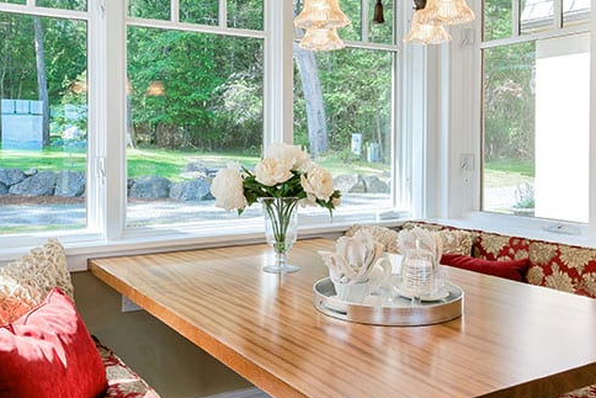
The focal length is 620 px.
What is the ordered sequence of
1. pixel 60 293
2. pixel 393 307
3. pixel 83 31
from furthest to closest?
pixel 83 31
pixel 60 293
pixel 393 307

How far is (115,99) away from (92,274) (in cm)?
75

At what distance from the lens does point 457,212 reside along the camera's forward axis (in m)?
3.55

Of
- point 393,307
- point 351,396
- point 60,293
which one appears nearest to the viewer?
point 351,396

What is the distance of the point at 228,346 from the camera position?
1491 millimetres

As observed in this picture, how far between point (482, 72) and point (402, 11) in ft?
1.91

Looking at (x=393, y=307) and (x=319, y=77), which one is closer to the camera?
(x=393, y=307)

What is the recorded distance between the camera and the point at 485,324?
1.66 m

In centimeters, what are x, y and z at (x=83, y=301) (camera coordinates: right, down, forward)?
(-90, 42, 261)

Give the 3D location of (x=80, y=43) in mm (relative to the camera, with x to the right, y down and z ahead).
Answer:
(-944, -673, 2623)

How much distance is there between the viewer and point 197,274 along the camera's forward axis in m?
2.29

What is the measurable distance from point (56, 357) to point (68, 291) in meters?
0.62

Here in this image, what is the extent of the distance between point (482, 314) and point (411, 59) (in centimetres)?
216

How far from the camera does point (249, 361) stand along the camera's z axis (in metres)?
1.40

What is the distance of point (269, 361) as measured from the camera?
138cm

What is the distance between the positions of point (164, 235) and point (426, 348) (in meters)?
1.65

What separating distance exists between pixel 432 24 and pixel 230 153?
1.45 metres

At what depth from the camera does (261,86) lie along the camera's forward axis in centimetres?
313

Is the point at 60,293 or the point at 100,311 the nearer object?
the point at 60,293

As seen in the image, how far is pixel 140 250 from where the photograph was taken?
2700 millimetres

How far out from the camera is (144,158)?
9.24 ft

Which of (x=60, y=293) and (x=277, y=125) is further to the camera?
(x=277, y=125)

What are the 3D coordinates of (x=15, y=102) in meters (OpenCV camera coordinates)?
(-1.16, -0.39, 2.48)
